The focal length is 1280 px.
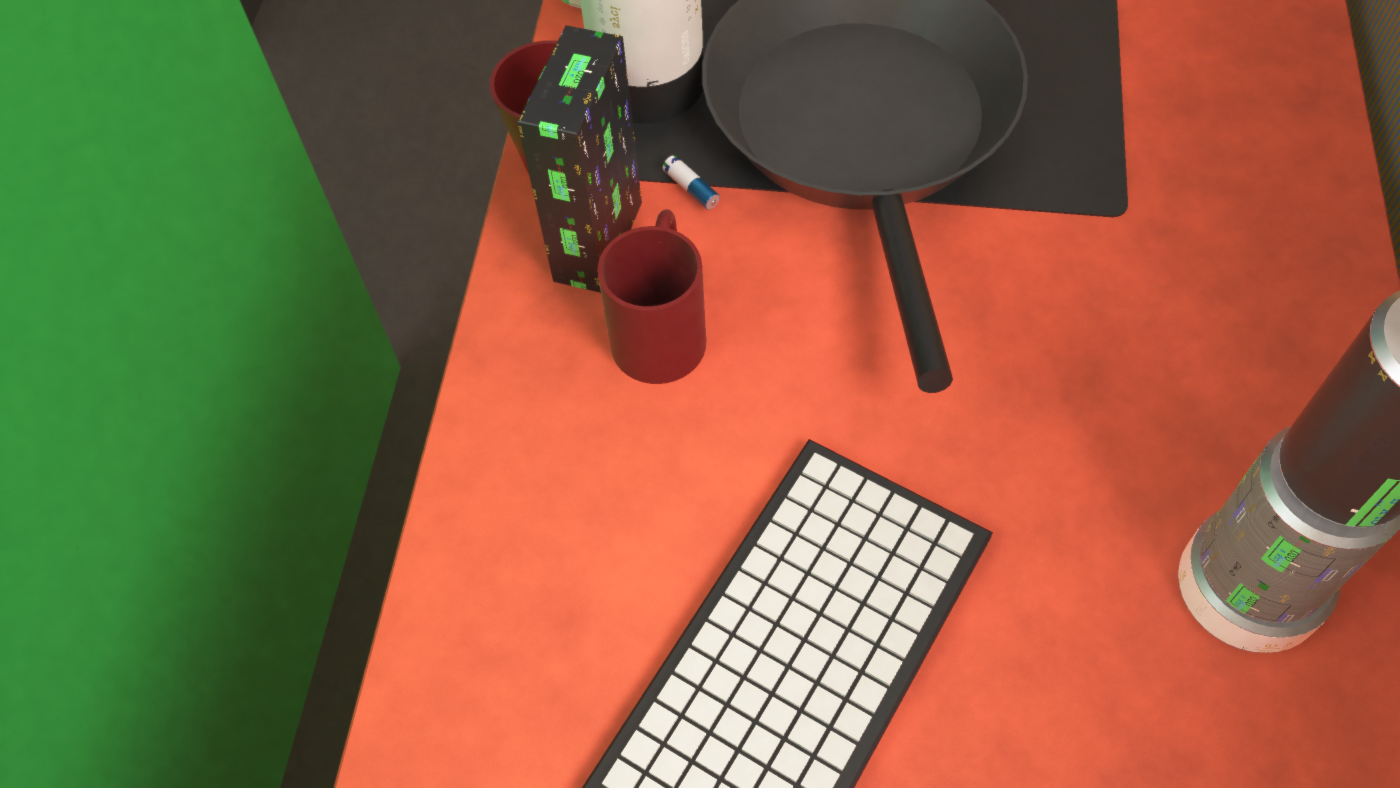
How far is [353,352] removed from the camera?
1657 mm

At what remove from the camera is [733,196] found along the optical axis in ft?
3.125

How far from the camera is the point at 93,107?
3.400 feet

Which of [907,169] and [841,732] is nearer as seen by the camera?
[841,732]

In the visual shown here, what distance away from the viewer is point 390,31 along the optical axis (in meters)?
2.204

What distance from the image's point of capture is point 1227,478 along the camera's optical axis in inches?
32.24

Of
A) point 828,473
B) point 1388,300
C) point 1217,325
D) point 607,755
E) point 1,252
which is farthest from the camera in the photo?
point 1,252

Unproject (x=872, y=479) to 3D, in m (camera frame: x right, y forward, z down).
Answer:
(0.109, 0.812, 0.054)

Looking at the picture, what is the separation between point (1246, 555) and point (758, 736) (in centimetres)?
28.5

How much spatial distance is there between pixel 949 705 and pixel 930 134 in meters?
0.438

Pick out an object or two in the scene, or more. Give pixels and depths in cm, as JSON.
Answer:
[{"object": "box", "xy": [582, 153], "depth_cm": 78.8}, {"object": "battery", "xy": [691, 182], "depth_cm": 94.1}]

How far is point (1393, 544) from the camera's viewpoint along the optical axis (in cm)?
79.2

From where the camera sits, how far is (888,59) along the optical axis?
101.1 centimetres

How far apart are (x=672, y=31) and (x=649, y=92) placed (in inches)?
2.26

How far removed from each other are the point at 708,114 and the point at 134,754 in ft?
2.598

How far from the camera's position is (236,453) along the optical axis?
1347 mm

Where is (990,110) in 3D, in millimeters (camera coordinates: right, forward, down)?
(219, 968, -214)
